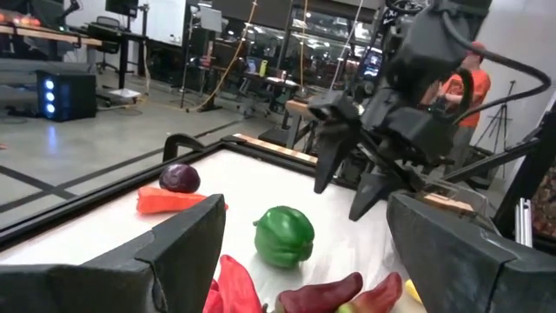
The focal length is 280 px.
<question>What's the horizontal offset of the carrot near x=169, y=200 from the tool tip in this view? Tell me briefly.</question>
<answer>Roughly 18.8 centimetres left for the carrot near x=169, y=200.</answer>
<question>How far do the arm's fingertips sit from the pepper near x=284, y=235? Tell me briefly.</question>
<answer>Looks like 28.0 centimetres.</answer>
<question>gripper pushed 20 centimetres where it points... still short of the carrot near x=169, y=200?</question>
<answer>Yes</answer>
